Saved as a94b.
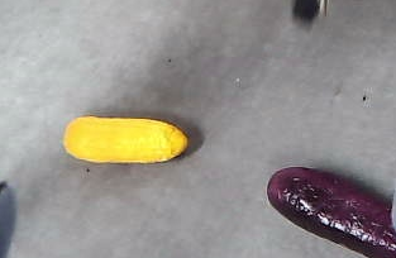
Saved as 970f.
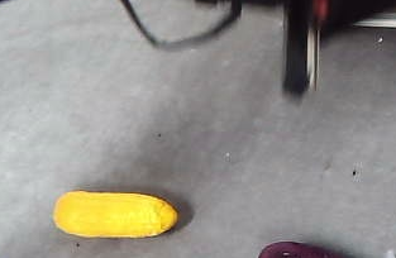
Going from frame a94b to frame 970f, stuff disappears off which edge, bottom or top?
bottom
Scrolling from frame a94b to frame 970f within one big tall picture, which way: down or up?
up
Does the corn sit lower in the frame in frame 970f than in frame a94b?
yes
